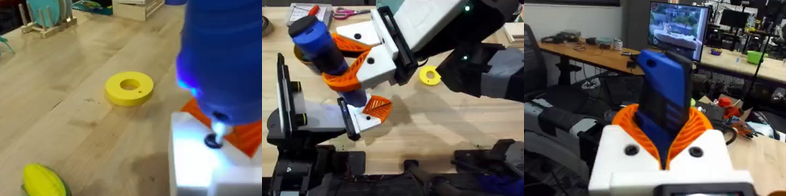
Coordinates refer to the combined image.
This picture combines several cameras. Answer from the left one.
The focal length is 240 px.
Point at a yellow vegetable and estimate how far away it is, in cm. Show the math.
Position in the image: (44, 182)
Opposite edges: (23, 180), (64, 180)
Size in the image = 64 − 23 = 41 px
Actual size ≈ 4.9 cm
Distance from the camera = focal length × actual size / size in the image = 240 × 4.9 / 41 = 28.7 cm
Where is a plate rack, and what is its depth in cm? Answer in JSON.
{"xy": [49, 31], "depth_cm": 63.6}
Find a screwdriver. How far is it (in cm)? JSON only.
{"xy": [249, 34], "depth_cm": 8.9}
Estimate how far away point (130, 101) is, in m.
0.421
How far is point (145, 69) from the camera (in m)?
0.525
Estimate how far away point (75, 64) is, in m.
0.532
